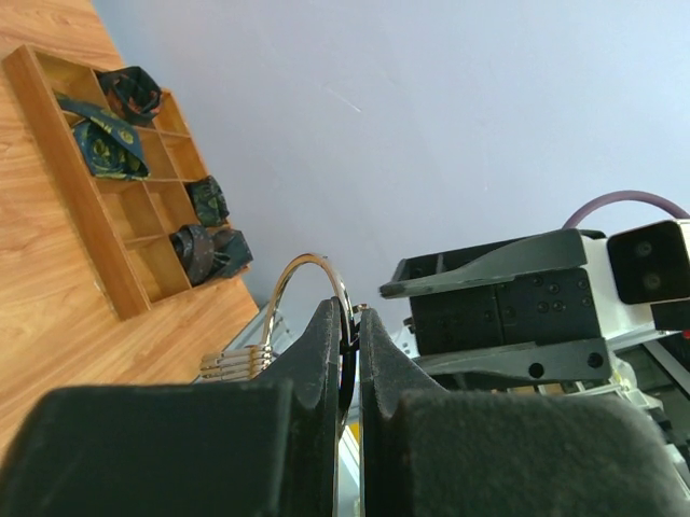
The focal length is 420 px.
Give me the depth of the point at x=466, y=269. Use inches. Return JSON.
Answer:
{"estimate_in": 8.0}
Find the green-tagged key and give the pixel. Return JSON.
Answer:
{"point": null}
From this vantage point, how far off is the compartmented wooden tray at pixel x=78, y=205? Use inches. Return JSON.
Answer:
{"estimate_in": 20.1}
